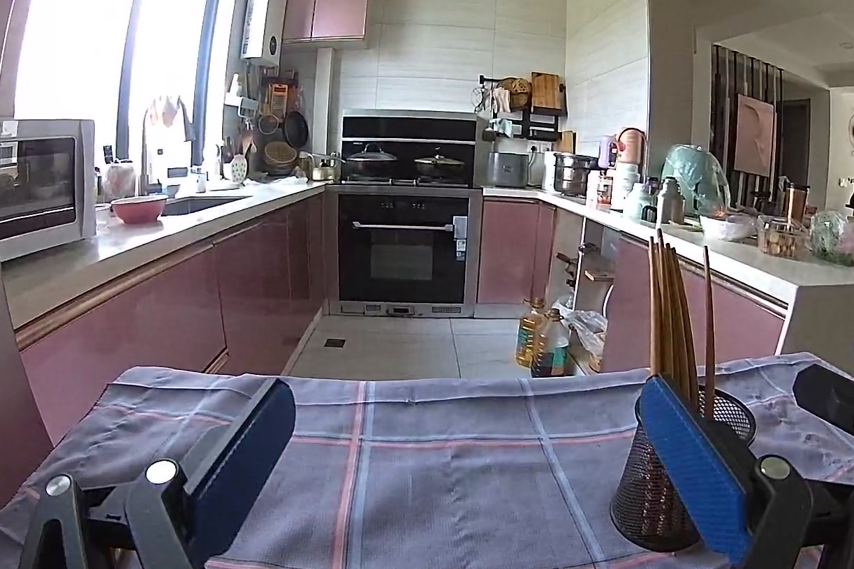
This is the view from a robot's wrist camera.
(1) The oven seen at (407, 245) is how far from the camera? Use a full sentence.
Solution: Looking through the camera, the oven seen at (407, 245) is about 2499 millimetres away.
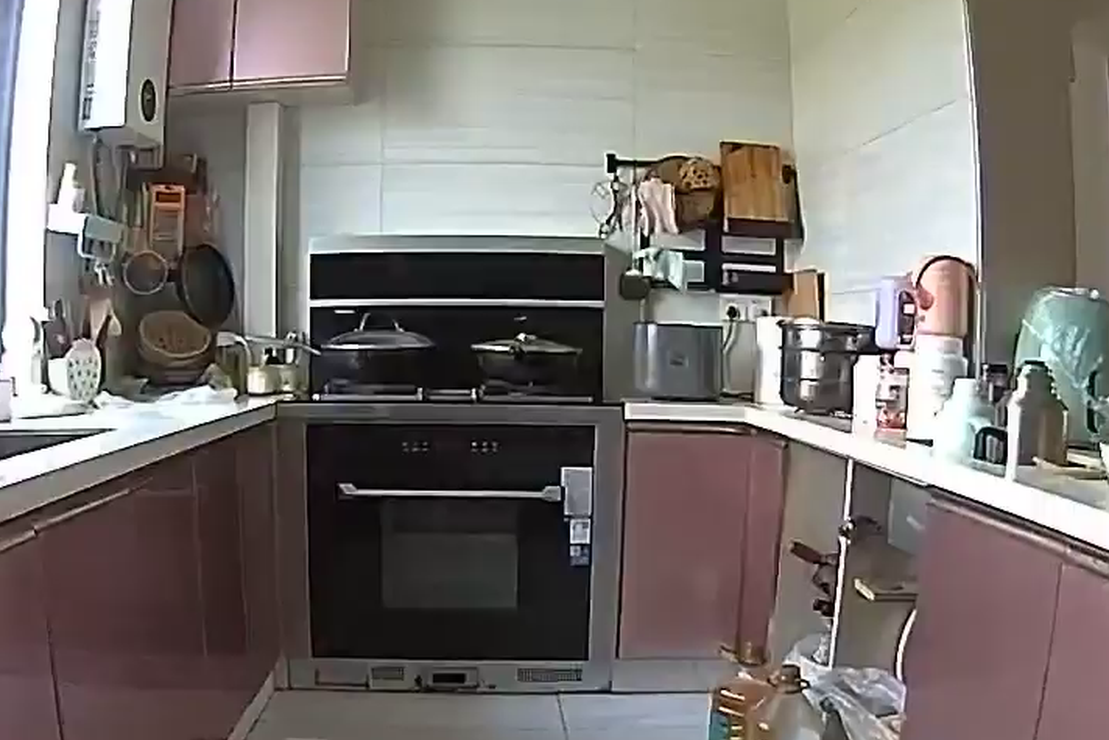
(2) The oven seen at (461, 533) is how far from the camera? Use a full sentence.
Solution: Looking through the camera, the oven seen at (461, 533) is about 2543 millimetres away.
